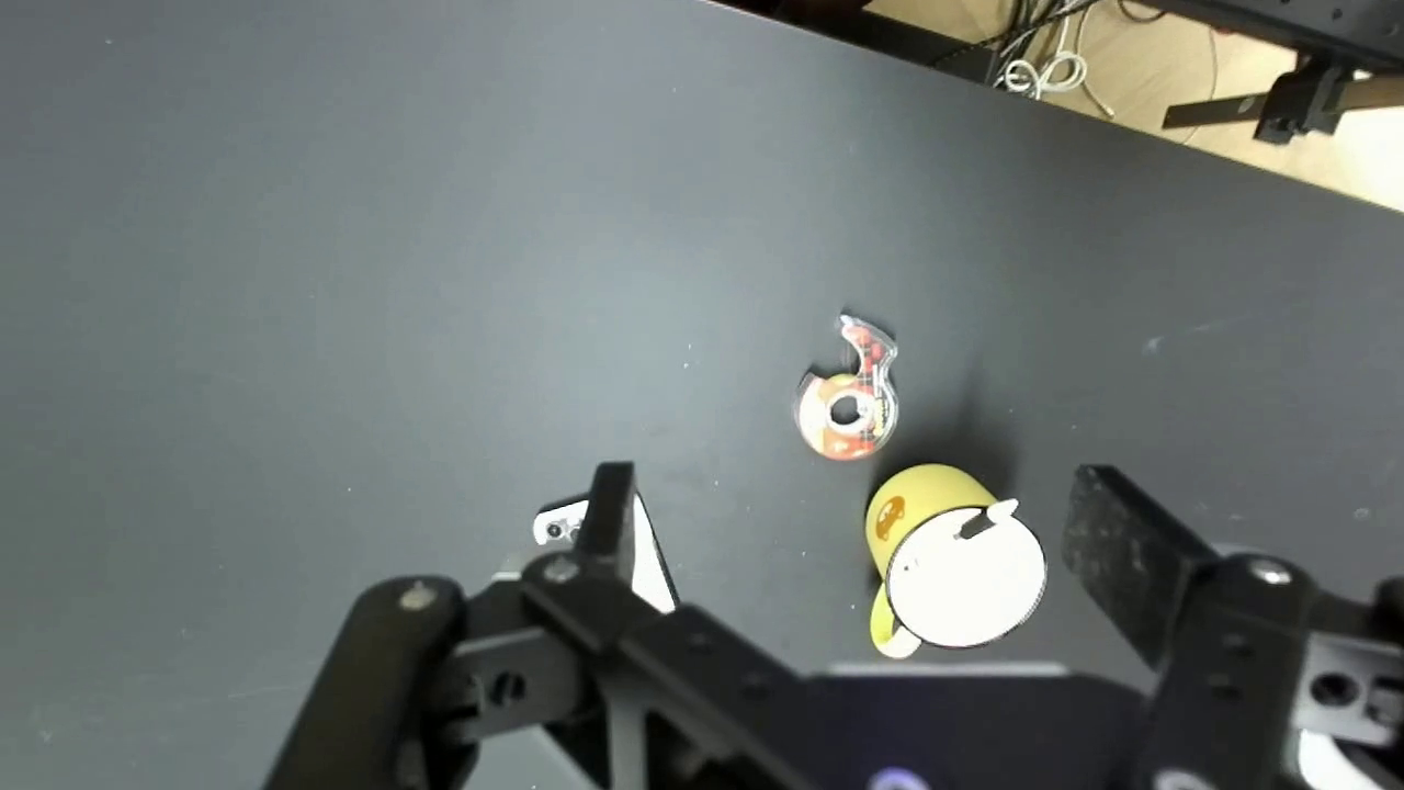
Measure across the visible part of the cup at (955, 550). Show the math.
Physical size: about 11.2 cm
Edge pixels: (952, 467), (960, 647)
Size in pixels = sqrt((960 - 952)^2 + (647 - 467)^2) = 180 px
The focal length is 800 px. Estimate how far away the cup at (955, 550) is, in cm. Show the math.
Distance from the camera = focal length * physical size / size in pixels = 800 * 11.2 / 180 = 49.8 cm
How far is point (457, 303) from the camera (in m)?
0.51
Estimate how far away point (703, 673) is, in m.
0.09
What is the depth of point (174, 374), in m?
0.51
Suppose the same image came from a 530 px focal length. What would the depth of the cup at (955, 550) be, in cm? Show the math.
Distance from the camera = focal length * physical size / size in pixels = 530 * 11.2 / 180 = 33.0 cm
